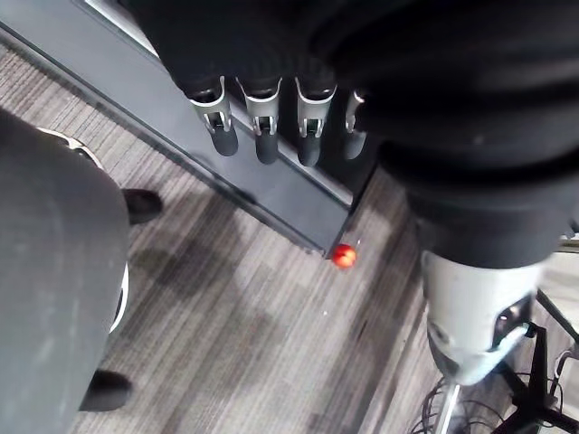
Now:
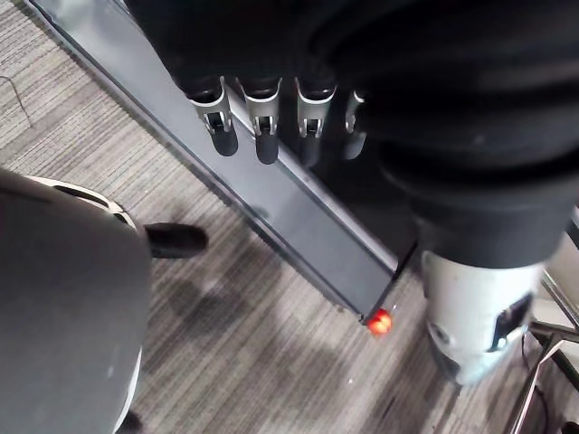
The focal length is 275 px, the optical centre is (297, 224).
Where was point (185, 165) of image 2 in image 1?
[120, 125]
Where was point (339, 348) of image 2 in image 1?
[311, 286]
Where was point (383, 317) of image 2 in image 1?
[347, 252]
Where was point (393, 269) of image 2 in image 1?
[348, 204]
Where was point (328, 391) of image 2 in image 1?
[306, 325]
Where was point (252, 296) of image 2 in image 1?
[220, 251]
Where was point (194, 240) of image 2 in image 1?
[149, 206]
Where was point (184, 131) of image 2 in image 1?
[105, 82]
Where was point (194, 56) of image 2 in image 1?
on the gripper
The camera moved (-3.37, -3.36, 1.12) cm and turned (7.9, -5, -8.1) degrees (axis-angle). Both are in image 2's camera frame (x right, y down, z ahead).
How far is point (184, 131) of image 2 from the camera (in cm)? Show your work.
In image 1: (105, 82)
Lens distortion: small
Without the rotation = (105, 82) rotated by (-7.9, 5, 8.1) degrees = (166, 112)
Shift in y = 112 - 131 = -19 px
Pixels from centre = 112 - 224 = -112 px
Depth = (focal length · move down - pixels from centre · move ahead) / shift = (275 · (-3.36) - (-112) · 1.12) / (-19) = (-924 - (-125.44)) / (-19) = -798.56 / (-19) = 42.0 cm
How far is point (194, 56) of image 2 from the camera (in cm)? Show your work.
In image 1: it moves with the camera, so can't triangulate
Depth by eye ≈ 7.6 cm
